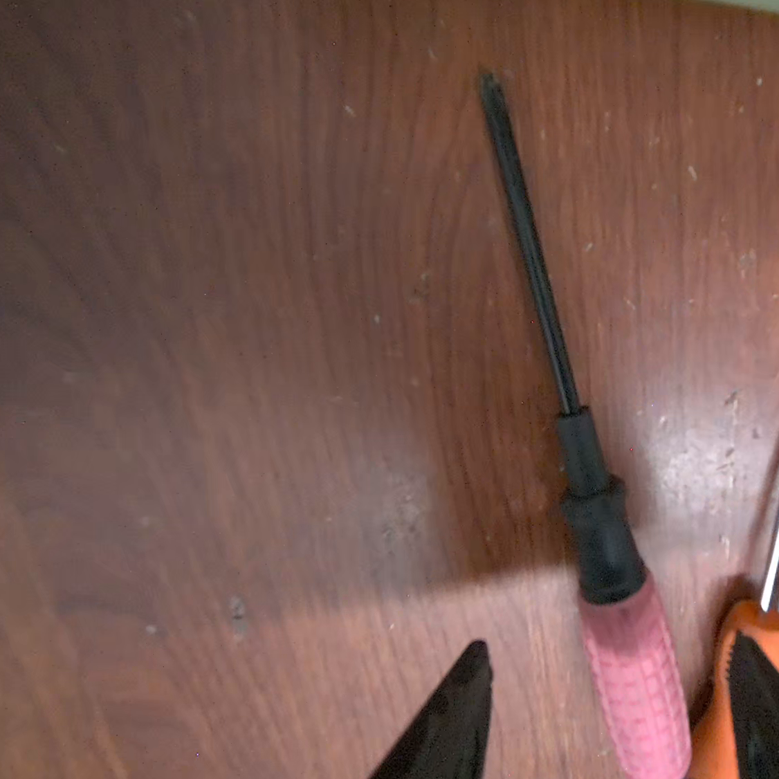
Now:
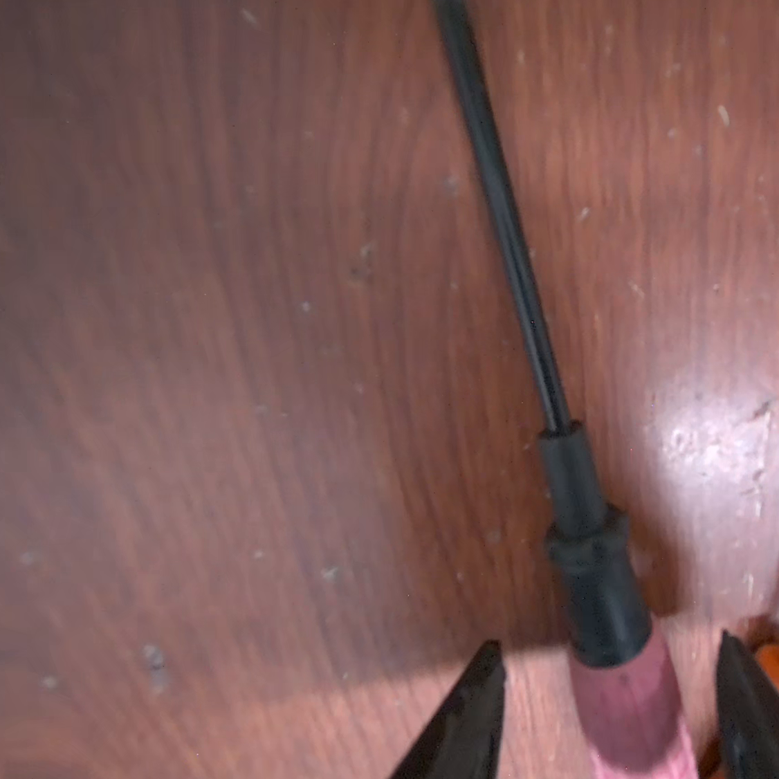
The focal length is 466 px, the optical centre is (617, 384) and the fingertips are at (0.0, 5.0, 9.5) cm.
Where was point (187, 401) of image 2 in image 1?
[282, 392]
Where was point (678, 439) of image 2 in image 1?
[664, 423]
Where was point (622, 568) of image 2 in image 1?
[621, 525]
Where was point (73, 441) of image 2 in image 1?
[192, 425]
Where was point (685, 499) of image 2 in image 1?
[671, 472]
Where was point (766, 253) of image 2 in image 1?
[729, 275]
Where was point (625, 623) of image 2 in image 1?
[623, 568]
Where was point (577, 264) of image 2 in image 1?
[584, 285]
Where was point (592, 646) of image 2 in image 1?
[596, 587]
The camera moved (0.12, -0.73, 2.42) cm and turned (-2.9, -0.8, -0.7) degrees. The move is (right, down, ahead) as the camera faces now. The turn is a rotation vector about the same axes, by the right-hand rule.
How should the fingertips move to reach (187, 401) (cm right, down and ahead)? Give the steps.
Same point in image 1: (282, 392)
Lens distortion: small
Without the rotation = (282, 392) rotated by (2.9, 0.8, 0.7) degrees = (292, 364)
Shift in x = 292 - 187 = 105 px
Pixels from centre = 292 - 617 = -325 px
Depth = (focal length · move right - pixels from centre · move ahead) / shift = (466 · 0.12 - (-325) · 2.42) / 105 = (55.92 - (-786.5)) / 105 = 842.42 / 105 = 8.0 cm
Right of the camera = (x - centre x) · depth / focal length = (187 - 617) · 8.0 / 466 = -7.4 cm
Down from the camera = (y - centre y) · depth / focal length = (401 - 384) · 8.0 / 466 = 0.3 cm
From the fingertips = (right, down, depth) - fingertips = (-7.4, 0.3, 8.0) - (0.0, 5.0, 9.5) = (-7.4, -4.7, -1.5) cm
Between the fingers? no
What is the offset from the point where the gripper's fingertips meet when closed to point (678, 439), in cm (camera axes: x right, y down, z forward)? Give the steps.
Same point in image 1: (664, 423)
Lens distortion: small
Without the rotation = (664, 423) rotated by (2.9, 0.8, 0.7) degrees = (670, 400)
Shift in y = 400 - 439 = -39 px
Pixels from centre = 400 - 384 = 16 px
Depth = (focal length · move down - pixels from centre · move ahead) / shift = (466 · (-0.73) - 16 · 2.42) / (-39) = (-340.18 - 38.72) / (-39) = -378.9 / (-39) = 9.7 cm
Right of the camera = (x - centre x) · depth / focal length = (678 - 617) · 9.7 / 466 = 1.3 cm
Down from the camera = (y - centre y) · depth / focal length = (439 - 384) · 9.7 / 466 = 1.1 cm
From the fingertips = (right, down, depth) - fingertips = (1.3, 1.1, 9.7) - (0.0, 5.0, 9.5) = (1.3, -3.9, 0.2) cm
Between the fingers? no
